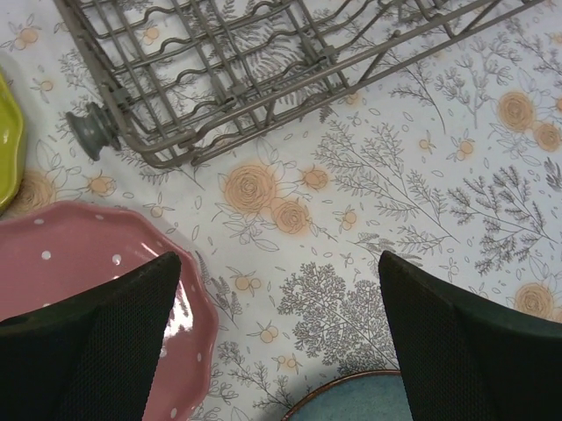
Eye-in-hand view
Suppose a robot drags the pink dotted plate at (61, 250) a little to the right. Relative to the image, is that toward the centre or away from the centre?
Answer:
Toward the centre.
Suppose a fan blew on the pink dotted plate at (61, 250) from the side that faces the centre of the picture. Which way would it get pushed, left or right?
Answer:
Left.
